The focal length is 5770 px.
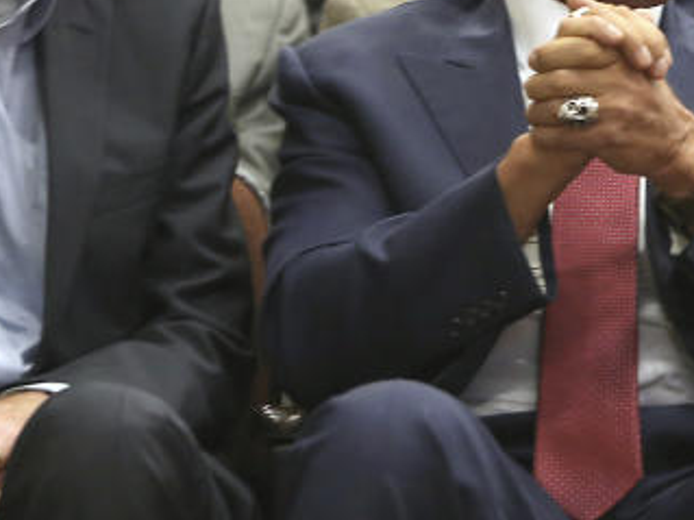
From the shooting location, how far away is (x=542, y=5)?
20.3 ft

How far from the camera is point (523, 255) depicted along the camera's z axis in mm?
5511

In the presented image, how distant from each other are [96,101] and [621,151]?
2.48 feet

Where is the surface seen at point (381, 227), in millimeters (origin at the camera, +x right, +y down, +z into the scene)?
(34, -32, 5715)

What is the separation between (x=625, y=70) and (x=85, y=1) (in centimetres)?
87

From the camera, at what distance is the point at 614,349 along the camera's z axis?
576 centimetres

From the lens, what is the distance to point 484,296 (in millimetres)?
5540

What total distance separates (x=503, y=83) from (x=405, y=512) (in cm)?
92

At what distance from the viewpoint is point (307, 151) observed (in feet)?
19.6

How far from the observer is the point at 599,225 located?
5850 mm

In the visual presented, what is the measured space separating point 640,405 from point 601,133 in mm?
486

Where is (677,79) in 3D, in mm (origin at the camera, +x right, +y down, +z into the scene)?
(344, -188, 5996)

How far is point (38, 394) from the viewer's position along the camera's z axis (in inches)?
225

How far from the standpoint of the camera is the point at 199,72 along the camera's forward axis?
20.3ft

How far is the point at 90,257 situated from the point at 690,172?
0.73 m

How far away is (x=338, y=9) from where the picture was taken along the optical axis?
7122 millimetres

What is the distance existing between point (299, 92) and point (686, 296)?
1.84ft

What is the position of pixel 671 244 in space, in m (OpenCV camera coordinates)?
(0.32, -0.01, 5.68)
